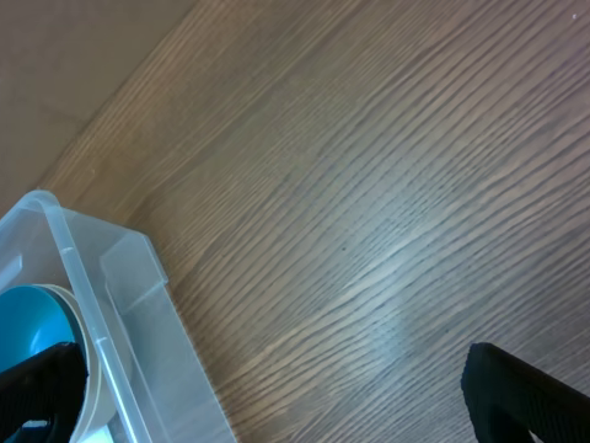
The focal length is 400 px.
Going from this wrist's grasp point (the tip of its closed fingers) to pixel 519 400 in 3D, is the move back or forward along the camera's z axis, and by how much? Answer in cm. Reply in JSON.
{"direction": "back", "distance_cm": 1.8}

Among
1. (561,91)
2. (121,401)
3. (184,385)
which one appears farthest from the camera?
(184,385)

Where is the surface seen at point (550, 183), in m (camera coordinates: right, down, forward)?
(0.193, -0.028, 0.315)

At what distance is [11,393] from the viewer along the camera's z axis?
0.220 feet

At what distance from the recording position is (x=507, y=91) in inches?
13.18

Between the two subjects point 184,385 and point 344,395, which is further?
point 184,385

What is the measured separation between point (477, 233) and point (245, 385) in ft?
0.816

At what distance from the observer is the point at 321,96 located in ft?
1.291

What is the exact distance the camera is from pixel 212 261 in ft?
1.351

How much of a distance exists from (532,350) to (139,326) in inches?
14.43

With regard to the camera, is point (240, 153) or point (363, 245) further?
point (240, 153)

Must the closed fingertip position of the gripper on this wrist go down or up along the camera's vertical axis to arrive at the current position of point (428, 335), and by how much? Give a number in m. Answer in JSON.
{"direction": "down", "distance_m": 0.058}

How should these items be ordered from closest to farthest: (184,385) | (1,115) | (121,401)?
(121,401) < (184,385) < (1,115)

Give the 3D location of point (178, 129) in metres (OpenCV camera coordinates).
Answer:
(-0.135, -0.106, 0.452)

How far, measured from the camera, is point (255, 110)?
1.375 ft

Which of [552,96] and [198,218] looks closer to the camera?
[552,96]

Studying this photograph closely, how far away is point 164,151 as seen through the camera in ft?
1.493

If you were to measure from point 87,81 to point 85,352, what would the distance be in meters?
0.319

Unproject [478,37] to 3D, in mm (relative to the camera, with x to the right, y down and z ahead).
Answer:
(156, -157, 349)

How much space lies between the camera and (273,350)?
1.228 ft

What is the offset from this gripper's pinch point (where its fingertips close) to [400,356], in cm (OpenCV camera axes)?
(9.3, 7.7, 24.0)

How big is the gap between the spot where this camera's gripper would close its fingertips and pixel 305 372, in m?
0.285

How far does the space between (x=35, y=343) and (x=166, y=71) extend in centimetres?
35.0

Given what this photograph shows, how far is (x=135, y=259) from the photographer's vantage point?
0.437 metres

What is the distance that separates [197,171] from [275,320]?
18.3 cm

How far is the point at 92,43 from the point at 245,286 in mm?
323

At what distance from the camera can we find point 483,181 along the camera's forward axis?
1.088ft
